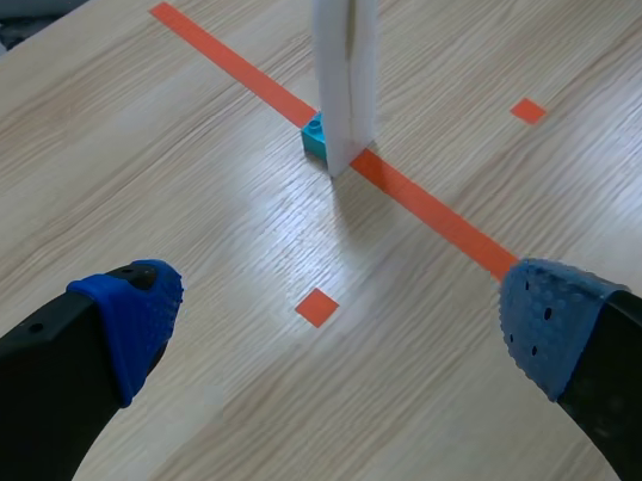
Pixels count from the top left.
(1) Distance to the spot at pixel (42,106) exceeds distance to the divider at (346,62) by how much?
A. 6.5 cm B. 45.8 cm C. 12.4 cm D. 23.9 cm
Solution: C
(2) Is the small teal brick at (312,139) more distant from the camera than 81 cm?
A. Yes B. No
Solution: B
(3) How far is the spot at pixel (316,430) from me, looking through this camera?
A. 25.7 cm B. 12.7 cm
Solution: A
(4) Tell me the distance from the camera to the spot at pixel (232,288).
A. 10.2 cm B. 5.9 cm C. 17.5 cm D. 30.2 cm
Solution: D
